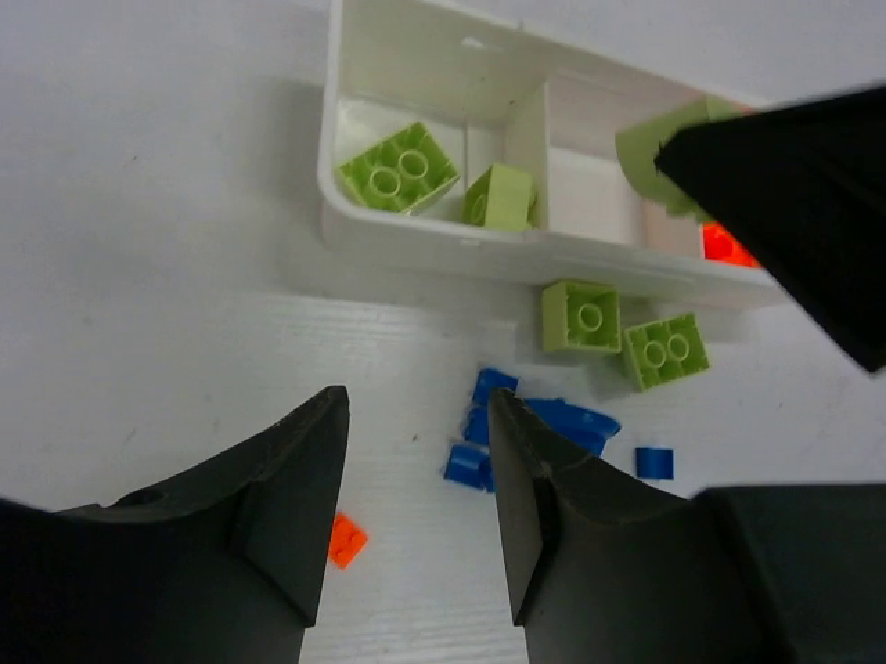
Q1. In this shot, which object is closer to the gripper's fingertips, the orange lego at (x=349, y=538) or the lime green lego at (x=579, y=311)?
A1. the orange lego

Q2. Taking the green brick at (x=662, y=349) as the fixed target, in which direction, right or left, must the orange lego at (x=349, y=538) travel within the frame?
A2. right

Q3. To be placed on the orange lego at (x=349, y=538), does the green brick at (x=662, y=349) have to go down or up in the frame?
A3. down

